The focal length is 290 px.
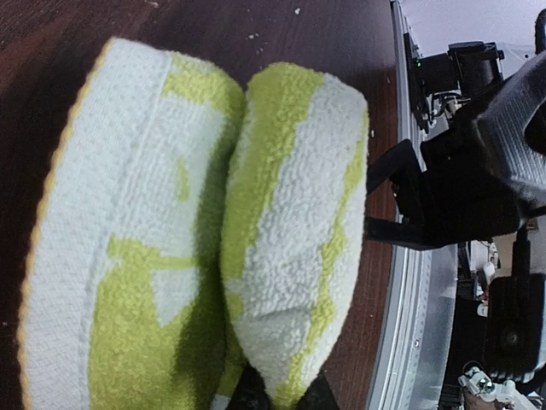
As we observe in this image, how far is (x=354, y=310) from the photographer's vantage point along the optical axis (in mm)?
182

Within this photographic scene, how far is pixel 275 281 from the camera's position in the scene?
0.07 metres

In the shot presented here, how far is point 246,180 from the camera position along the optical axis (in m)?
0.06

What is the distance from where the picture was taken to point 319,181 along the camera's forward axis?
0.219 ft

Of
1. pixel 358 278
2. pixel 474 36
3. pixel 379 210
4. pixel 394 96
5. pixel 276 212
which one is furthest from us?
pixel 474 36

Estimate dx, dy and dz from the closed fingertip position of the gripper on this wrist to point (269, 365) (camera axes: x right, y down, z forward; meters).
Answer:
(-0.004, -0.016, -0.029)

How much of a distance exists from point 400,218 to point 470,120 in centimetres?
15.1

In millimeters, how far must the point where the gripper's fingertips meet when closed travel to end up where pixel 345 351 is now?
96

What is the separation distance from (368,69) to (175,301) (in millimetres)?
262

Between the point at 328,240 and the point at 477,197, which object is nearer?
the point at 328,240

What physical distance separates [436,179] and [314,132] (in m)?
0.13

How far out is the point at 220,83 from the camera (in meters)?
0.06

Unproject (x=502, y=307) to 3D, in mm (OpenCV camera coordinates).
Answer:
(115, 49, 112)

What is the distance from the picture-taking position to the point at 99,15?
0.07 m

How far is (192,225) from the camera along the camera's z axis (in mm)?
63

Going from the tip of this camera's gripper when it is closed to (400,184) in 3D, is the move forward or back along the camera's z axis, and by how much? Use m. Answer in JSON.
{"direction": "forward", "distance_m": 0.065}

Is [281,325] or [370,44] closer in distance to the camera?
[281,325]

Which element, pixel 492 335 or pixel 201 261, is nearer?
pixel 201 261

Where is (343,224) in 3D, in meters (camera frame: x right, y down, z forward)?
(0.016, 0.003, 0.070)

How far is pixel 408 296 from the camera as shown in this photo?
0.28m

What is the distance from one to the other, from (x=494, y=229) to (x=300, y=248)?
11.7cm

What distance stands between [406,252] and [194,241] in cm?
26.7

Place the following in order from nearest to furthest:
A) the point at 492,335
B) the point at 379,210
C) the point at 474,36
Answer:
the point at 492,335 < the point at 379,210 < the point at 474,36

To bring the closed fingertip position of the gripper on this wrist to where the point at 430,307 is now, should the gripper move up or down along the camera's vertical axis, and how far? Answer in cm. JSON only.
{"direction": "down", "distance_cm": 8.7}

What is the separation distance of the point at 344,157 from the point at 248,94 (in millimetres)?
29

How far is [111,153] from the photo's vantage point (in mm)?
46

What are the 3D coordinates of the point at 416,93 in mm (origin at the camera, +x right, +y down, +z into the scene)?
(201, -176, 365)
